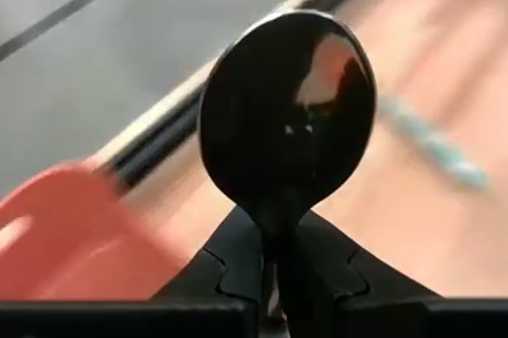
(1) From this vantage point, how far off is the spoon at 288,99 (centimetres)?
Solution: About 7.9 centimetres from the camera.
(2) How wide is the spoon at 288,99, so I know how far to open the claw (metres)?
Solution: That'd be about 0.038 metres.
